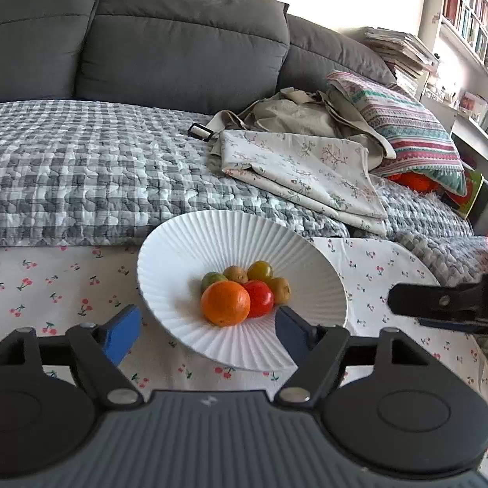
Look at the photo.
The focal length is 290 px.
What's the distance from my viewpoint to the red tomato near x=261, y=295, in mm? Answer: Its depth is about 274 mm.
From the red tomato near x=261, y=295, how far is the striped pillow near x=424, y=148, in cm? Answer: Approximately 58.6 cm.
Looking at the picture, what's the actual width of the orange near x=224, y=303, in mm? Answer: Roughly 43 mm.
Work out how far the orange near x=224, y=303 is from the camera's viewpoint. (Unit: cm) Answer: It's roughly 24.1 cm from the lens.
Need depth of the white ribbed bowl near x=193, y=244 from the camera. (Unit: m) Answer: Around 0.328 m.
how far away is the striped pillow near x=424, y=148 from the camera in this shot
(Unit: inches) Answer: Roughly 20.6 in from the viewpoint.
